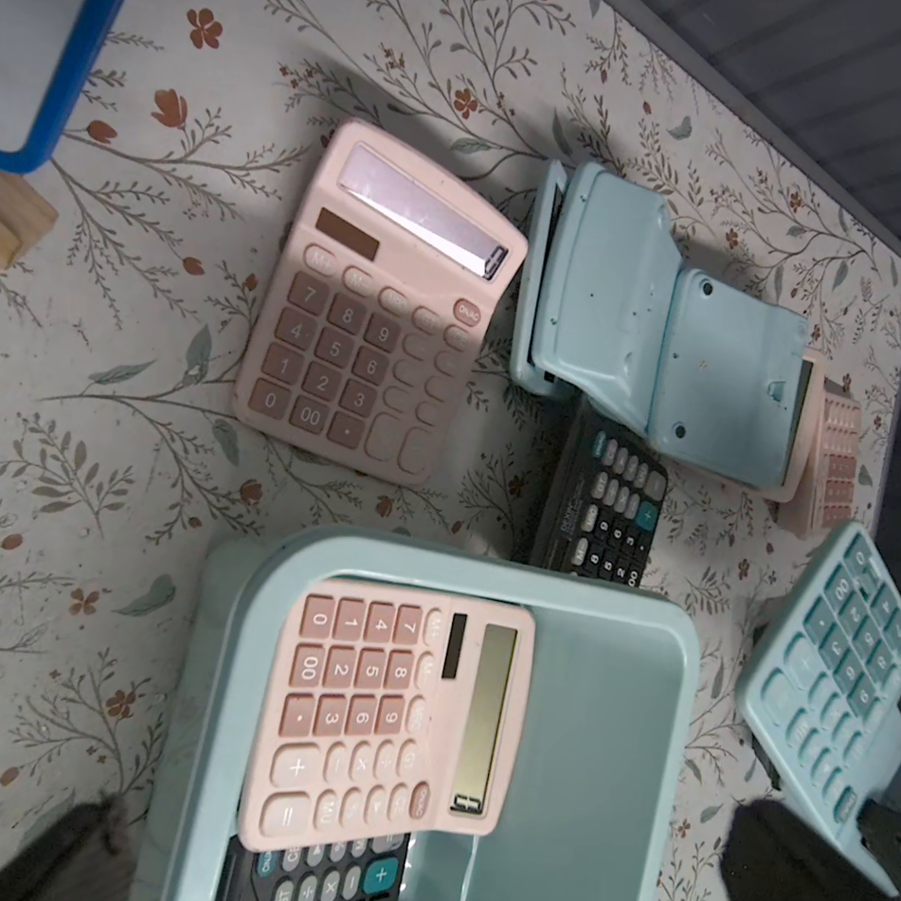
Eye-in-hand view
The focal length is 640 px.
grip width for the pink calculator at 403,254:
12 centimetres
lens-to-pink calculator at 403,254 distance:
33 centimetres
